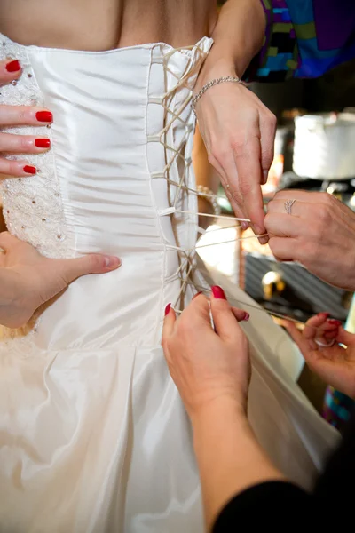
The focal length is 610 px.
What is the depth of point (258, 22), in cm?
74.4
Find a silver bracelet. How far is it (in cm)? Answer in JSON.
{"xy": [211, 84], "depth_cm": 64.9}
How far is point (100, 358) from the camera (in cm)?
66.6
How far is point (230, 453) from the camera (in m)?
0.474
